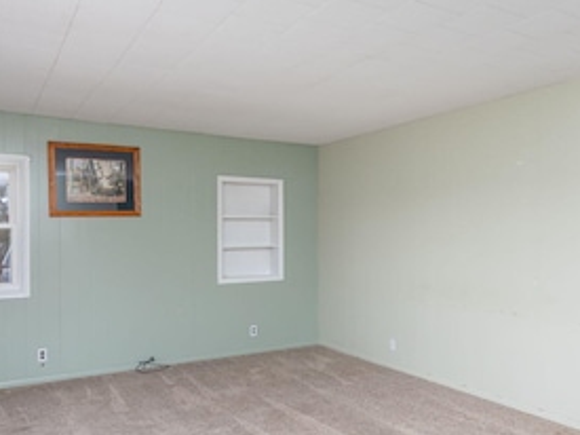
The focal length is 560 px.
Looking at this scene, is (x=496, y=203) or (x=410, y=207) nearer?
(x=496, y=203)

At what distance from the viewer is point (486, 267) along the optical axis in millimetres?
4494

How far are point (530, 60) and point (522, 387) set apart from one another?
246 cm

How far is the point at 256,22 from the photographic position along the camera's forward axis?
9.70ft

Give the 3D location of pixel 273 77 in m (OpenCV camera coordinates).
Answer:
(-0.08, -0.97, 3.95)

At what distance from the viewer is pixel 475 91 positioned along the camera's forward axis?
4.18 meters

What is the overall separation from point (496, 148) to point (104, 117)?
355 centimetres

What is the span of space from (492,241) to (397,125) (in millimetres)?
1679

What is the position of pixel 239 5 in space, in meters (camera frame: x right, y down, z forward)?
(-0.22, -1.01, 2.75)

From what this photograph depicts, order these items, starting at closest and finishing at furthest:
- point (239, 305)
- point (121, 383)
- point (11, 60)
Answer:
point (11, 60), point (121, 383), point (239, 305)

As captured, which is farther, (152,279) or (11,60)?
(152,279)

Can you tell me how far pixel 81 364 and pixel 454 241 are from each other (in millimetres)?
3706

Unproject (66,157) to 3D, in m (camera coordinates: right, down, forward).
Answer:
(-2.04, -0.56, 5.61)

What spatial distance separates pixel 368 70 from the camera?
3736 mm

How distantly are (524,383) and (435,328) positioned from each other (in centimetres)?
107

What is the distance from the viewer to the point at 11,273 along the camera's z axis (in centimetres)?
544

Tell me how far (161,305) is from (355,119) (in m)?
2.75

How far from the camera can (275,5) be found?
2730 millimetres

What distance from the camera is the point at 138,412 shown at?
4.48 meters

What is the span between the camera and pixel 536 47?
3.14 metres

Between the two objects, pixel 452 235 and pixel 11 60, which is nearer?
pixel 11 60

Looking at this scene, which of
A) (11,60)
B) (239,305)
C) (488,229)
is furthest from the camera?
(239,305)

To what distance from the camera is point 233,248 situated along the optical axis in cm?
660
